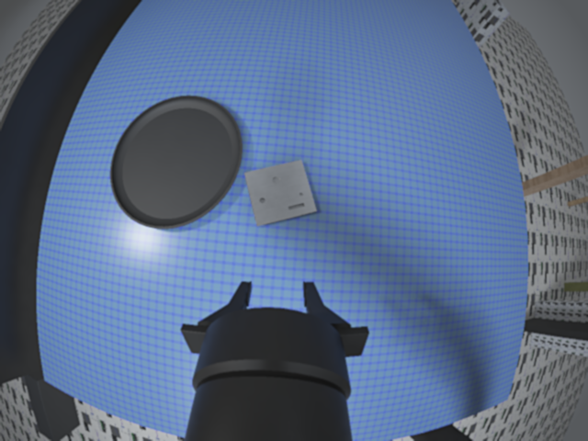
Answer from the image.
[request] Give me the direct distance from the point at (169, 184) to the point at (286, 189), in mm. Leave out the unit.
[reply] 171
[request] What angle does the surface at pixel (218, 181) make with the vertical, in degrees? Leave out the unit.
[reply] 89
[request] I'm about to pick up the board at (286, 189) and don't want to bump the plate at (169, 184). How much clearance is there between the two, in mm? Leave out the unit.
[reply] 8
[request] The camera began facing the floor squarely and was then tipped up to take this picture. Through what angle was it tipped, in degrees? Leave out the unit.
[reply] 11
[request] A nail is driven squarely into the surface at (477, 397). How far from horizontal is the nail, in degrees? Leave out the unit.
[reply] 90
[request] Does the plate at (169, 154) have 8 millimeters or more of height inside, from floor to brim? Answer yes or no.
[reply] Yes
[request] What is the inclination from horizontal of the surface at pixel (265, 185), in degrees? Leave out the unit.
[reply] 0
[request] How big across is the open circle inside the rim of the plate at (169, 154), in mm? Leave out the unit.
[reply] 212
